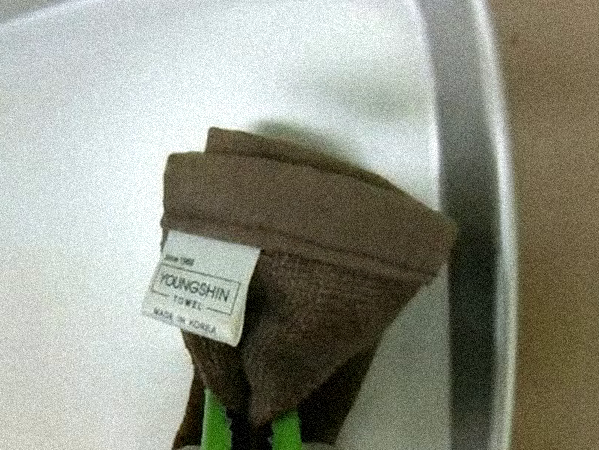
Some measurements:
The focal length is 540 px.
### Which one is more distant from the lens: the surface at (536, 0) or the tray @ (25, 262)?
The tray @ (25, 262), it's more distant.

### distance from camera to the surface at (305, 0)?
Roughly 0.165 meters from the viewpoint.

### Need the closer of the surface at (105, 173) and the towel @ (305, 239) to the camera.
The towel @ (305, 239), by the look of it.

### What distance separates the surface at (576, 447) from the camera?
Close to 0.181 meters.

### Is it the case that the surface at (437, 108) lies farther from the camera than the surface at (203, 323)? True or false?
True.

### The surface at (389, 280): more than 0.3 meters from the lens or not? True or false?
False.

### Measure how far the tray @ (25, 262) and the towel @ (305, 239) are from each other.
Around 0.130 meters.

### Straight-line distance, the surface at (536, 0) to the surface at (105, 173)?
Around 0.160 meters, point to point.

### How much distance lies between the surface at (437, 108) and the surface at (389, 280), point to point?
About 0.075 meters.

